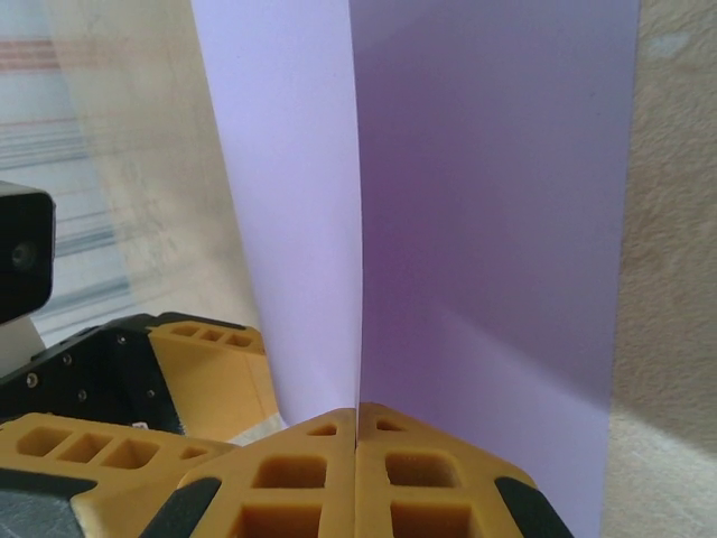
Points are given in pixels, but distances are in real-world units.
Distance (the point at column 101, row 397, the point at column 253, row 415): 0.06 m
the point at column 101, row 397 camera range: 0.16 m
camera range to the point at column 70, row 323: 0.58 m
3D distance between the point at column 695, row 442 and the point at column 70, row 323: 0.67 m
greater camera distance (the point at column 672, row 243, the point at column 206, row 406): The point at column 206, row 406
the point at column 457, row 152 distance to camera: 0.09 m
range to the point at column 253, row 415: 0.18 m
